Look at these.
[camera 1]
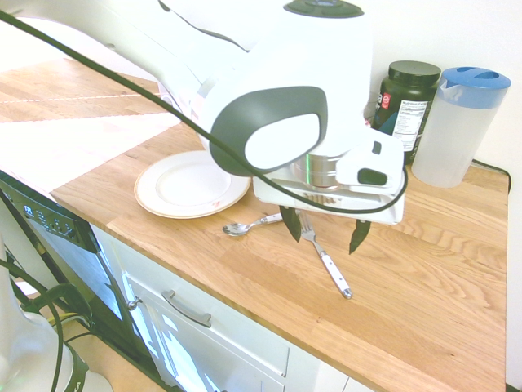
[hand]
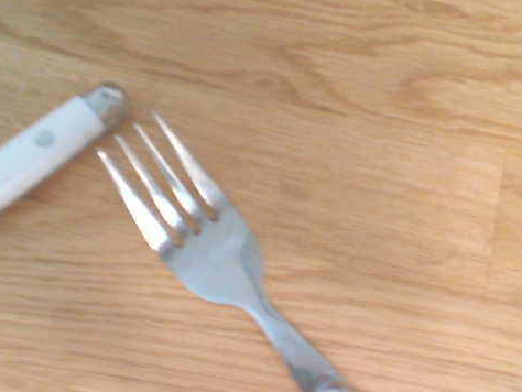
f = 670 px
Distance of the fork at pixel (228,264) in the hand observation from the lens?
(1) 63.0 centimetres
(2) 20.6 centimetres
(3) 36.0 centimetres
2
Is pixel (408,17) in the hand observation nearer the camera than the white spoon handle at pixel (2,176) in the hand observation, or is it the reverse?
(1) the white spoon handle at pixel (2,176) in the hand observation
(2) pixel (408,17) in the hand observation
1
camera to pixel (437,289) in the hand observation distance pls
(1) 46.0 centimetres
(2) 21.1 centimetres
2
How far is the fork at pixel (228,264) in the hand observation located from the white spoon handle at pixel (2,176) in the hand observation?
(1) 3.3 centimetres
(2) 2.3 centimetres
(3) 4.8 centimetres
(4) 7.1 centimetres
4
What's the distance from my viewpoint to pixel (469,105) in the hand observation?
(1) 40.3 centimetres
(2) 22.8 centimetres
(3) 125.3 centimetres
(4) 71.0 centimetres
2
